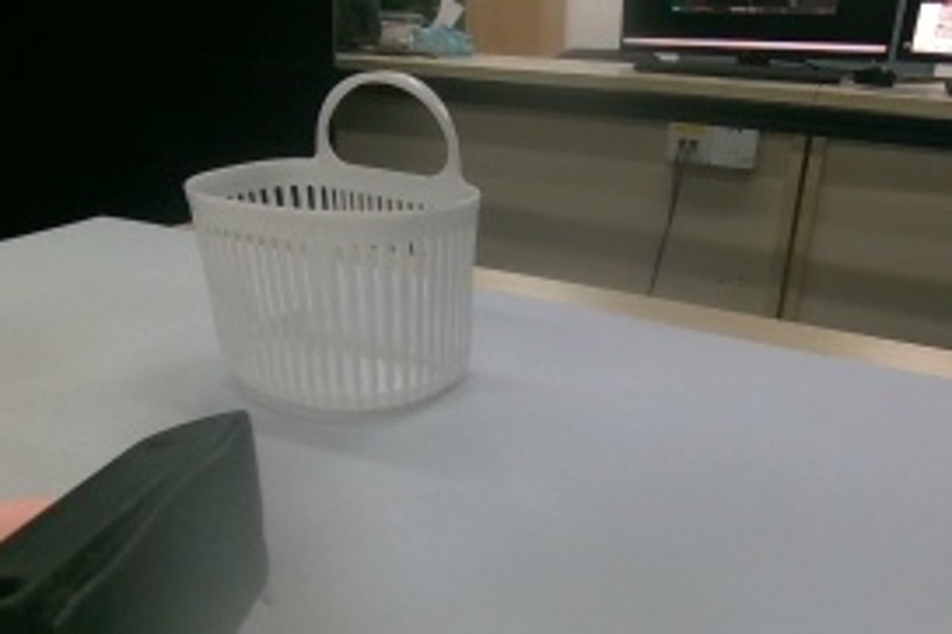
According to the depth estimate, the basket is 30.7 cm from the camera.
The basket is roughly 12.4 cm across.
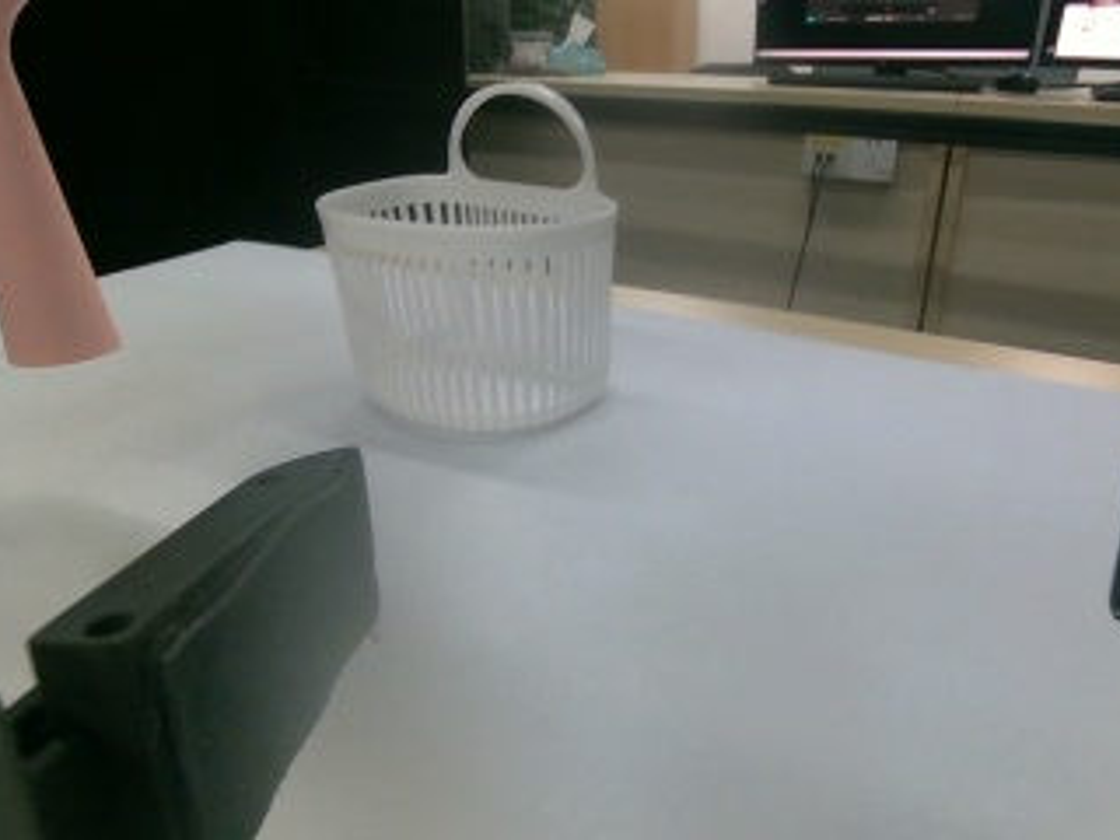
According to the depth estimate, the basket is 29.8 cm from the camera.
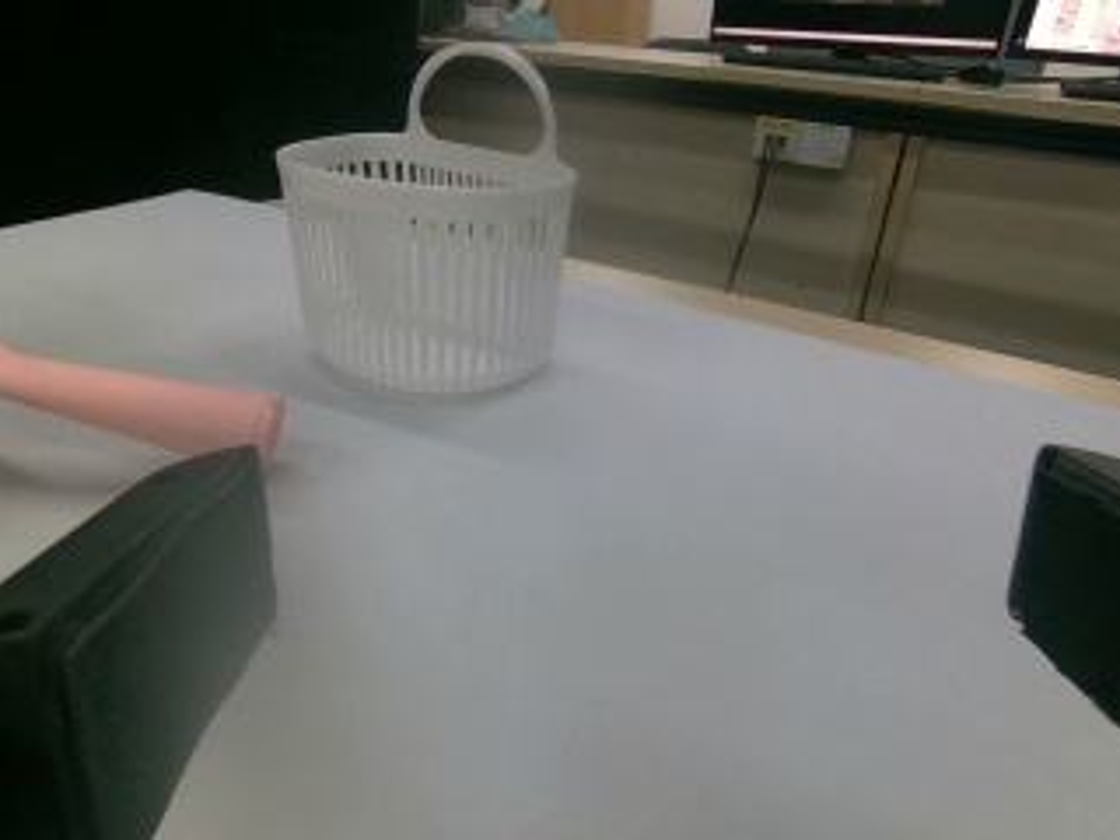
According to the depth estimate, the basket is 29.7 cm from the camera.
